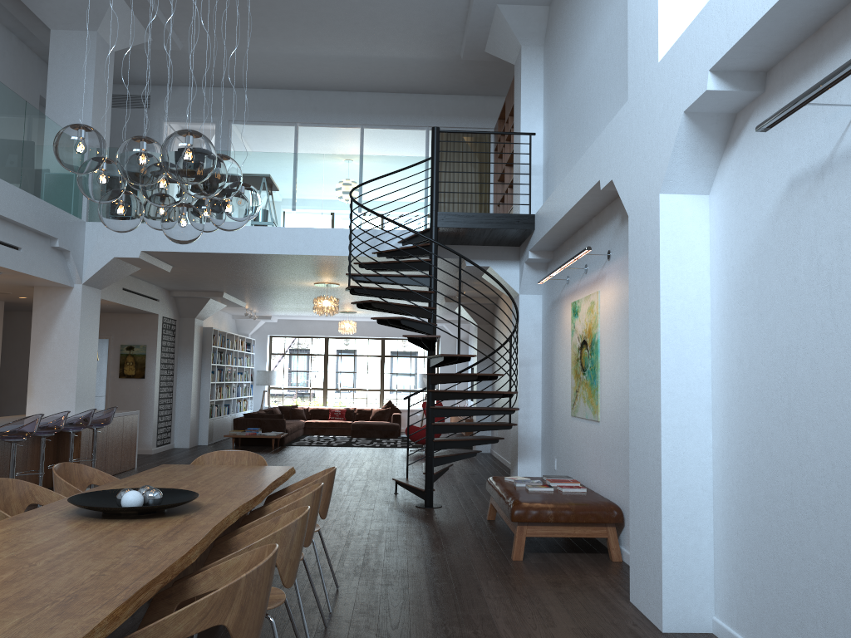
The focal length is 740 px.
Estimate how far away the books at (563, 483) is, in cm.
689.5
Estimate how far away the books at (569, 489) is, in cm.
656.5
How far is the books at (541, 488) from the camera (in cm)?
658.1
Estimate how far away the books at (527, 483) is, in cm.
684.4
